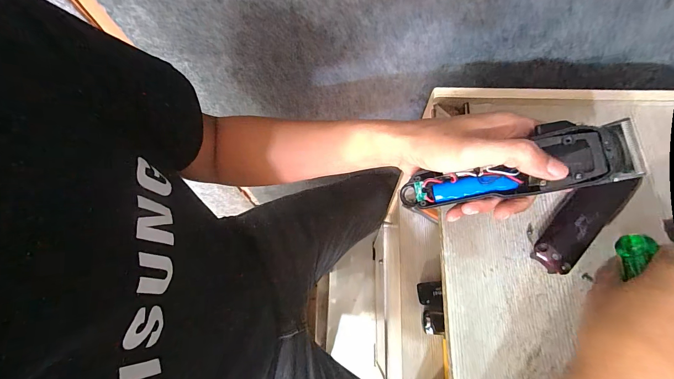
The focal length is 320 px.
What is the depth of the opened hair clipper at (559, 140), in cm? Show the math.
Edge pixels: (399, 191), (642, 153)
Physical size ~ 20.9 cm
Size in the image = sqrt((642 - 399)**2 + (191 - 153)**2) = 246 px
Distance = focal length * physical size / size in the image = 320 * 20.9 / 246 = 27.2 cm
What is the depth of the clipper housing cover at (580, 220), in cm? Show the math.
Edge pixels: (628, 179), (548, 273)
Physical size ~ 11.4 cm
Size in the image = sqrt((628 - 548)**2 + (273 - 179)**2) = 123 px
Distance = focal length * physical size / size in the image = 320 * 11.4 / 123 = 29.7 cm
